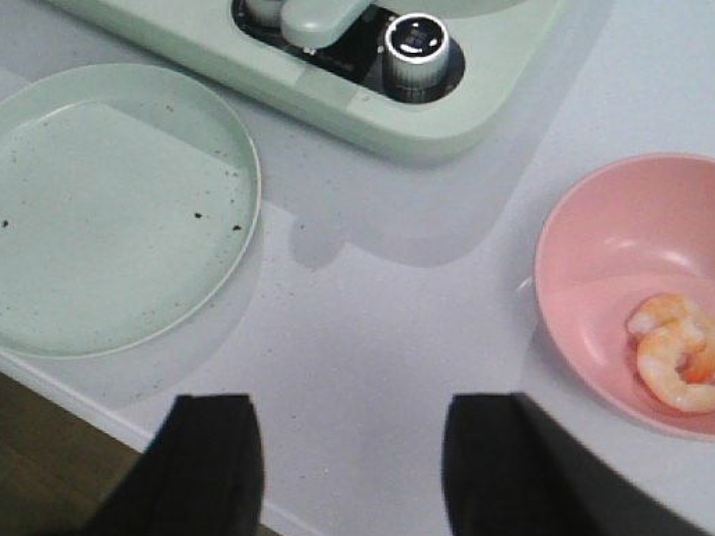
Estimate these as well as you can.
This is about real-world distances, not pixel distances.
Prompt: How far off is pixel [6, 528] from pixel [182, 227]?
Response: 39.8 inches

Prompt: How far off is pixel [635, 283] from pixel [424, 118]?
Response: 5.5 inches

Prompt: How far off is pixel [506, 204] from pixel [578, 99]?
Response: 3.5 inches

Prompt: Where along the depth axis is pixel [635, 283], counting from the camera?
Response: 14.2 inches

